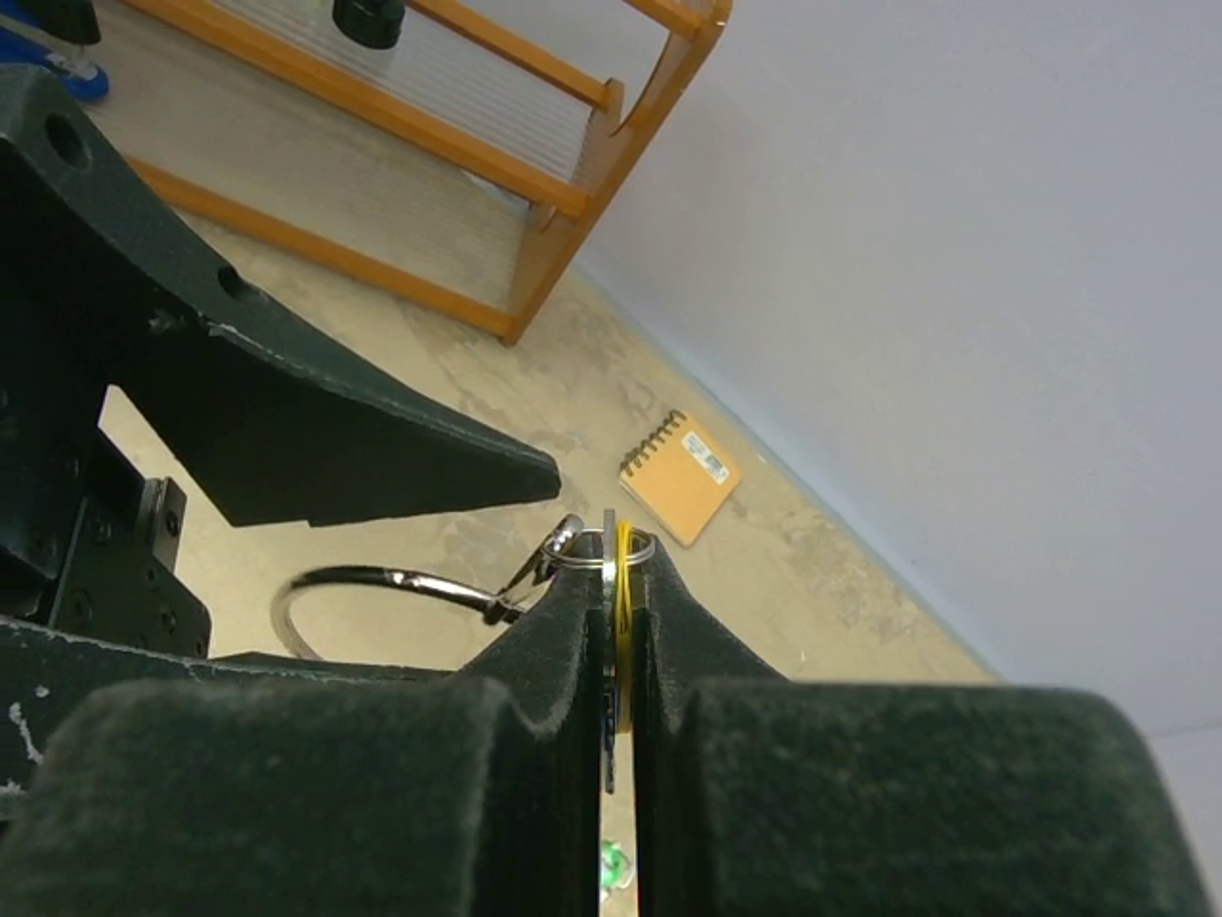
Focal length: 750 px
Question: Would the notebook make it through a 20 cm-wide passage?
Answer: yes

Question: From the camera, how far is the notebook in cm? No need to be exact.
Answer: About 63 cm from the camera.

